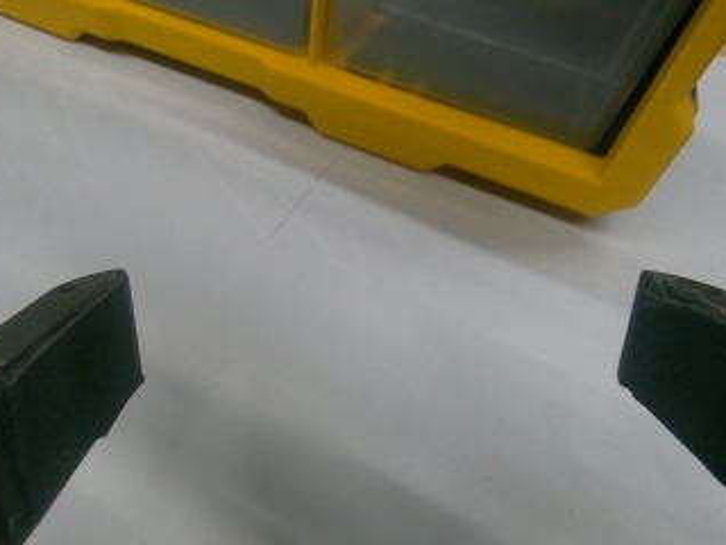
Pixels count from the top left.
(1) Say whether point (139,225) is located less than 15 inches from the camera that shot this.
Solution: yes
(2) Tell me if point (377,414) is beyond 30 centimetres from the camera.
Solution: no
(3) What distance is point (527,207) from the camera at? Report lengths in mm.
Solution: It's roughly 202 millimetres from the lens.
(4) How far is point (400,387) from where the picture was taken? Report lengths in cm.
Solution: Roughly 14.3 centimetres.
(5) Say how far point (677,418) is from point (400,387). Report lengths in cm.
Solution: I'd say 7.4 centimetres.
